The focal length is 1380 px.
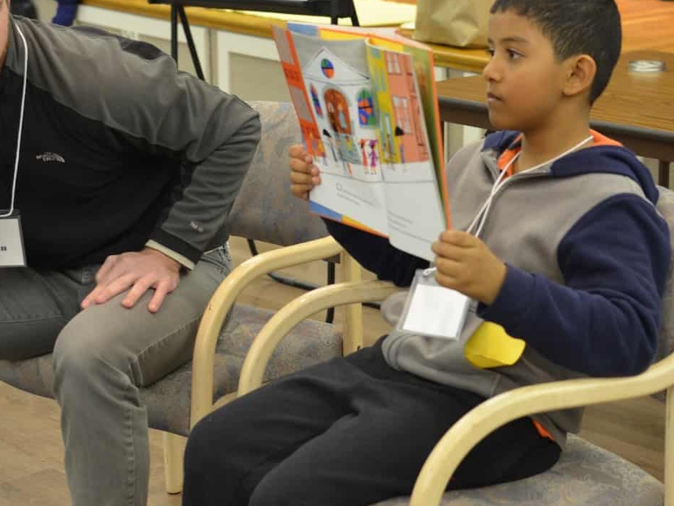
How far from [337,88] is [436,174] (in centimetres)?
15

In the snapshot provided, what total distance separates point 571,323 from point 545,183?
227mm

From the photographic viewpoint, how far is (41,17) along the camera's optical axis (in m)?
5.58

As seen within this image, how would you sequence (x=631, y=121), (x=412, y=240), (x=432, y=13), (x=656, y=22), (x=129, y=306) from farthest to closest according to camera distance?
(x=656, y=22) → (x=432, y=13) → (x=631, y=121) → (x=129, y=306) → (x=412, y=240)

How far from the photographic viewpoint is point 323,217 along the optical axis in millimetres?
1616

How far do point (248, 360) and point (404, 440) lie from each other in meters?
0.33

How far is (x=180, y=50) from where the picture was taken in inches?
187

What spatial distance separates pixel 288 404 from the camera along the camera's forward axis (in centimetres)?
159

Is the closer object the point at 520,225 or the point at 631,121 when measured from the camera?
the point at 520,225

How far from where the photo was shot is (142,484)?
1796 mm

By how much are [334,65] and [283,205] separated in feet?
2.28

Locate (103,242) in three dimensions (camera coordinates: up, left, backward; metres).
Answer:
(0.01, 0.33, -1.98)

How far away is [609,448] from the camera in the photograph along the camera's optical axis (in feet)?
8.65

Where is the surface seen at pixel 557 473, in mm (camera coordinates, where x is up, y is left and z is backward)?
(-241, -240, -1522)

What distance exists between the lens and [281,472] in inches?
57.7

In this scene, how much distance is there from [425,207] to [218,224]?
613mm

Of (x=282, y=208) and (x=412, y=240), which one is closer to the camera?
(x=412, y=240)

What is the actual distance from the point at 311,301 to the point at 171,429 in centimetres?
30

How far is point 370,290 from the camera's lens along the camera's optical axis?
1.76 metres

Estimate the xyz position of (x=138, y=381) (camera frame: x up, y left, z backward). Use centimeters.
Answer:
(-17, 26, -181)

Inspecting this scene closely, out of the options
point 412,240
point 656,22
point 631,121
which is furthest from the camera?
point 656,22

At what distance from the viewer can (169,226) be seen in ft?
6.32
